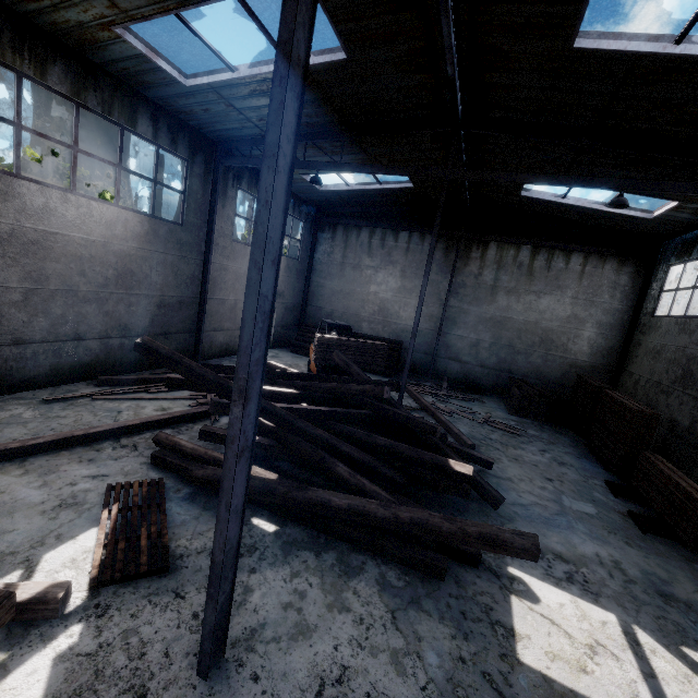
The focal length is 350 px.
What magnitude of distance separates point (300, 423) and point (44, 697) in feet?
13.2

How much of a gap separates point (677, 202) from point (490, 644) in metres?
13.1

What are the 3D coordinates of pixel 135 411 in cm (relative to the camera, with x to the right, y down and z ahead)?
(-513, 151, 840)

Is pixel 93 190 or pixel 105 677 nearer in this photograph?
pixel 105 677

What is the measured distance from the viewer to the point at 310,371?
49.6ft

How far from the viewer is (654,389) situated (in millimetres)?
12406

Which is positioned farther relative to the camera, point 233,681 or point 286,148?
point 233,681

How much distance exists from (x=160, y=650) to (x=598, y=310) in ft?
60.2

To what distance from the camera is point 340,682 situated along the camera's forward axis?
3.42m

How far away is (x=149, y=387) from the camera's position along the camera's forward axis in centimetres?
989

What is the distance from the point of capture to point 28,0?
258 inches

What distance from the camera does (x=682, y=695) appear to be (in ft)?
12.8

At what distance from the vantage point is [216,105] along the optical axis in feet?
31.8

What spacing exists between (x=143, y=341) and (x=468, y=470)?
6013 millimetres

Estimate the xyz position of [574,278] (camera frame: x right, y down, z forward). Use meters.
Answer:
(10.16, -3.17, 15.75)

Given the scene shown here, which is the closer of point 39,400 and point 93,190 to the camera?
point 39,400

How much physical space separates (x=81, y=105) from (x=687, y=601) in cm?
1528

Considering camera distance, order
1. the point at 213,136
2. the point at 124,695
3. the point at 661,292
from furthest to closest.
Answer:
the point at 661,292 → the point at 213,136 → the point at 124,695

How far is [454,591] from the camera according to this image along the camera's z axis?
15.6 ft

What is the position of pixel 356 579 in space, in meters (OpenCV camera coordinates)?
(0.09, 3.09, 4.67)

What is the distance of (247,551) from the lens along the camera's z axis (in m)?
4.81

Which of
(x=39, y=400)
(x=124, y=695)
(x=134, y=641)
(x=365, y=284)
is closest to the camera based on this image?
(x=124, y=695)

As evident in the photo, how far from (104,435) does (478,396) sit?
563 inches
